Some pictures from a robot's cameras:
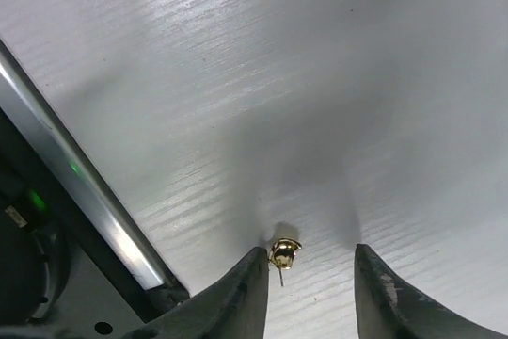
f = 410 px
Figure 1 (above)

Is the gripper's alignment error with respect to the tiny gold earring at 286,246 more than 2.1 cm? no
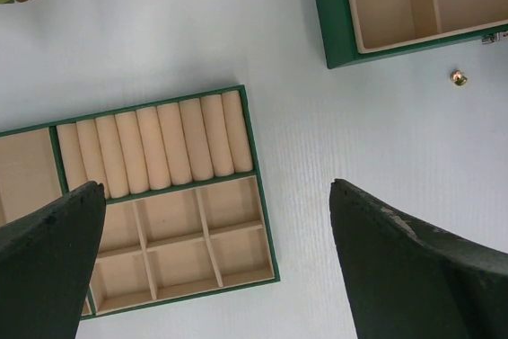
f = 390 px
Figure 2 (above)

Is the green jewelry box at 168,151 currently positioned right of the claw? no
